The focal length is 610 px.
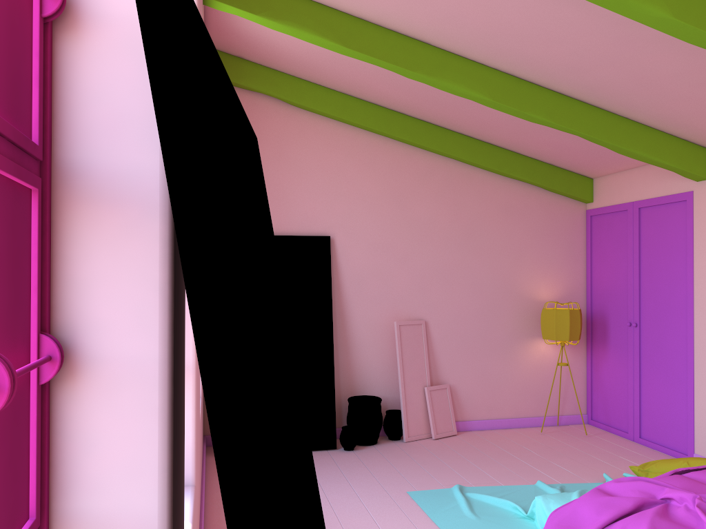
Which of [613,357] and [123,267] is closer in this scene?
[123,267]

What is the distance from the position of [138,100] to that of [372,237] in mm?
5729

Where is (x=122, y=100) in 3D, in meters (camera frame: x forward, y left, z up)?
(1.07, 0.40, 0.30)

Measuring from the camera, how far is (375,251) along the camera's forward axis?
6.78m

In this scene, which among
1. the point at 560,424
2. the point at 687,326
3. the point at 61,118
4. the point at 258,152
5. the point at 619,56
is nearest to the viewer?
the point at 61,118

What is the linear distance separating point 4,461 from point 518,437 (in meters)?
6.47

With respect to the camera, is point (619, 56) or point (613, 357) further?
point (613, 357)

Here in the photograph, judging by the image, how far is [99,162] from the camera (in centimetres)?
106

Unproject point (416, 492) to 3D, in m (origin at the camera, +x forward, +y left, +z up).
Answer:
(4.97, -0.51, -1.80)

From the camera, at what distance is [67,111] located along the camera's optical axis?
1.05m

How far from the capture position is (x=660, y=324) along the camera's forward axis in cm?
619

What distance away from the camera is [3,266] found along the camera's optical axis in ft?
2.78

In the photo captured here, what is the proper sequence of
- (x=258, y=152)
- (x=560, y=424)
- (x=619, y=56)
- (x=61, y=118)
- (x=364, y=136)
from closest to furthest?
(x=61, y=118)
(x=258, y=152)
(x=619, y=56)
(x=364, y=136)
(x=560, y=424)

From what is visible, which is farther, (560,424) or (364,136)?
(560,424)

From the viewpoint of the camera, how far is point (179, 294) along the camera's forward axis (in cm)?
130

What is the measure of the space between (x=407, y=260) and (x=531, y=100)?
2.33 m

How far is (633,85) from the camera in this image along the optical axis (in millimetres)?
4758

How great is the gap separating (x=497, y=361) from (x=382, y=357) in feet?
4.56

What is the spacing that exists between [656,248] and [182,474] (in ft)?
19.6

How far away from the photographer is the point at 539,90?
204 inches

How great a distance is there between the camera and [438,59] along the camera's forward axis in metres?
4.98

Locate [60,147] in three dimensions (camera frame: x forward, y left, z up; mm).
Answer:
(1043, 499, 213)

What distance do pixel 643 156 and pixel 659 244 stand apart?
119 cm
